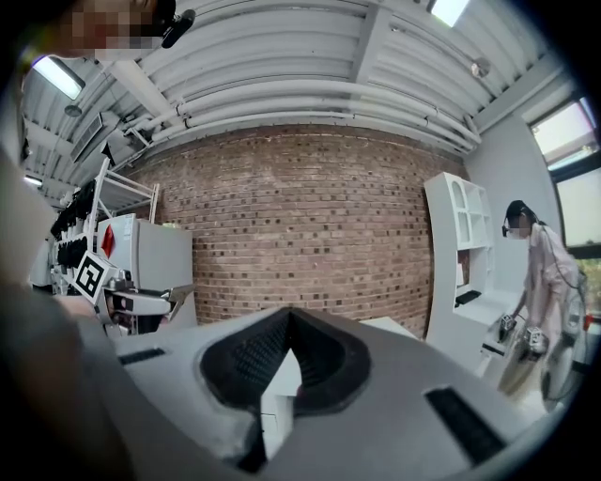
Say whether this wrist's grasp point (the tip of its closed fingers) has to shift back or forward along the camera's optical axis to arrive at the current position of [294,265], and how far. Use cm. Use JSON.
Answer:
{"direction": "forward", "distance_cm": 94.6}

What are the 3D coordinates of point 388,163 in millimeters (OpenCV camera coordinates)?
(875, -720, 1116)

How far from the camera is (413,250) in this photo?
105.6cm

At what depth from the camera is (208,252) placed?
3.481 ft

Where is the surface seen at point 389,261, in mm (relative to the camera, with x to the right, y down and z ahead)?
(774, 180, 1051)

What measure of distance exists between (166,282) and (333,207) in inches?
51.38

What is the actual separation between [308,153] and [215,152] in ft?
2.887

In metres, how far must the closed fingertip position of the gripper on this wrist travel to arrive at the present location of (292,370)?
0.730

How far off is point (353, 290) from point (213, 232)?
1215 mm

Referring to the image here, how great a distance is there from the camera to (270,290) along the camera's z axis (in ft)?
3.410

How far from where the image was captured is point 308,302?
103.2cm

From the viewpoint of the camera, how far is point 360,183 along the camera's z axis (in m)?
1.098

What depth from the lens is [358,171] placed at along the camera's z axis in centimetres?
110.7

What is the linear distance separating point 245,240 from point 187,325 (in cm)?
81.7

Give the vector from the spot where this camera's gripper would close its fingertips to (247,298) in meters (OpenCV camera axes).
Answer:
(-0.370, 0.402, 0.929)

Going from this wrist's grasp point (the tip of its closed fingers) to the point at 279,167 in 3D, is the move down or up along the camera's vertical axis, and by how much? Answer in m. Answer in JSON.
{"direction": "up", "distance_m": 0.656}

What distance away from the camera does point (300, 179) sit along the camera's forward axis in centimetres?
110.0

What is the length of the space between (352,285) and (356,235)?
39.1 cm

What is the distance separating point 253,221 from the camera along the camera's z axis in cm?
107.7

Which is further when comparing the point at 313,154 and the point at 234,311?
the point at 313,154

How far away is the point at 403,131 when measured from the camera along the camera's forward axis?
109.2 centimetres

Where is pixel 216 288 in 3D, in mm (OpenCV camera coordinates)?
(-644, 398, 1040)

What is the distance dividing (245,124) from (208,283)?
150.5cm
